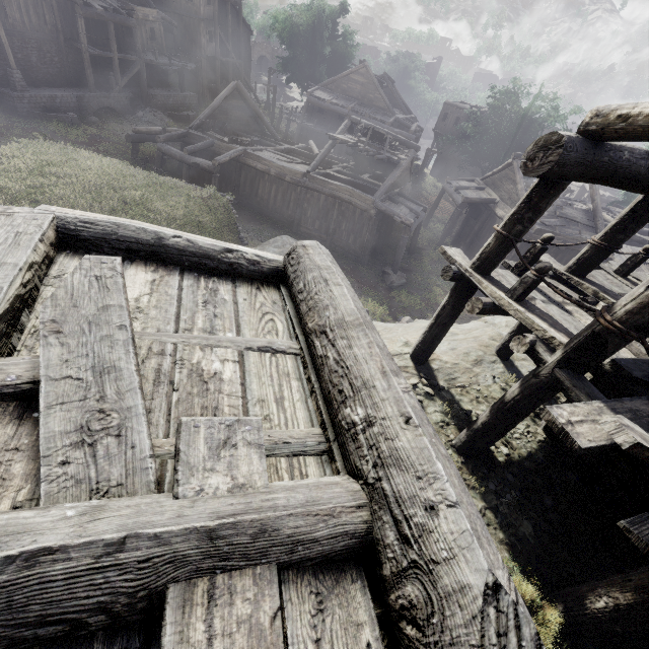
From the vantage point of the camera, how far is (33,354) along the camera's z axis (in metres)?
1.70

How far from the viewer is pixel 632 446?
280 cm

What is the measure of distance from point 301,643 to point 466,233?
27.8 meters

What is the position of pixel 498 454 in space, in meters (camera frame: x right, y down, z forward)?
(3.20, 2.40, 5.97)

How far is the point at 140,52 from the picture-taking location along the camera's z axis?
86.8 feet

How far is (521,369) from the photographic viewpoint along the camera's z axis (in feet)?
27.1

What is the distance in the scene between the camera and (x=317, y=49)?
3934 centimetres

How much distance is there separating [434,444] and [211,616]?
1.14 metres

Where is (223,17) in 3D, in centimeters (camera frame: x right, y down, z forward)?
(-1141, -3468, 3669)

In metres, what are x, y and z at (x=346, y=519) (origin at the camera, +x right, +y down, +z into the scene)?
(0.10, 0.88, 1.47)

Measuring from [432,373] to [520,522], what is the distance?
3.19m

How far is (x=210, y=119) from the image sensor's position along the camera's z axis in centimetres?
2297

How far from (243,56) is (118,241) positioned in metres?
52.5

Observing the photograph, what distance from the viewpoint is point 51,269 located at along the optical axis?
7.10ft

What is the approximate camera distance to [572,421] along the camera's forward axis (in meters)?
3.43

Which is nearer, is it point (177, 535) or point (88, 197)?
point (177, 535)

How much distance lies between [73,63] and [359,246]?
86.7ft

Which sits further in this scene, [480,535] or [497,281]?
[497,281]

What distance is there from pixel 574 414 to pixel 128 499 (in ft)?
13.6

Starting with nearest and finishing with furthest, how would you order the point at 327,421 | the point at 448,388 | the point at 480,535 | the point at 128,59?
the point at 480,535 → the point at 327,421 → the point at 448,388 → the point at 128,59

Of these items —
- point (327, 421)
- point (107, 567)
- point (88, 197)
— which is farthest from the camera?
point (88, 197)

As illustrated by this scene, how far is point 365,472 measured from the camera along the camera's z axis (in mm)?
1611

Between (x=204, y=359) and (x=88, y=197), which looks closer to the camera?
(x=204, y=359)
